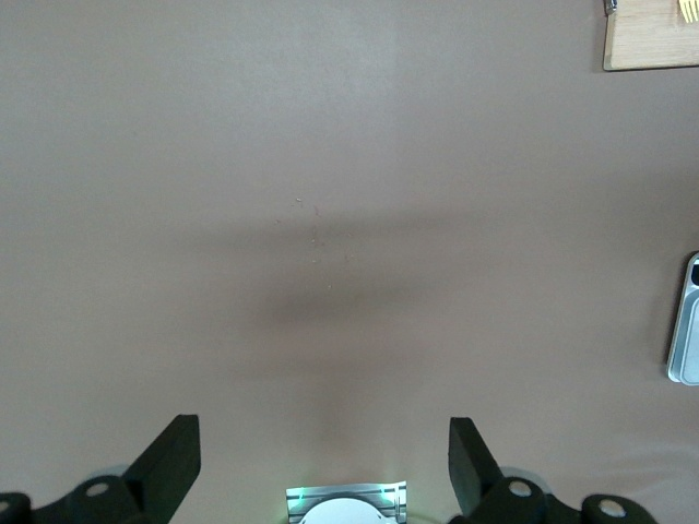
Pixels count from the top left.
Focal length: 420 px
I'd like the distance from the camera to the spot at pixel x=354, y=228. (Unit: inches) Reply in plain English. The spot at pixel x=354, y=228 has a depth from the camera of 21.8 in.
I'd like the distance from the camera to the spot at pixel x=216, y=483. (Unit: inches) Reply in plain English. The spot at pixel x=216, y=483 has a depth from the camera of 26.5 in.
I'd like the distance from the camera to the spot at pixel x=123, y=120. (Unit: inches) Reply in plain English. The spot at pixel x=123, y=120 has a depth from the camera of 19.7 in.
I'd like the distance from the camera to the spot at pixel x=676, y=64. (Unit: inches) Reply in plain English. The spot at pixel x=676, y=64 has a depth from the camera of 19.9 in.
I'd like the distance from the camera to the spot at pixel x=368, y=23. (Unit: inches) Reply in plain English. The spot at pixel x=368, y=23 has a depth from the camera of 18.9 in.
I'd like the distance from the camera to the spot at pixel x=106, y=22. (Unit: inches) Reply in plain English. The spot at pixel x=106, y=22 has a depth from the camera of 18.4 in.
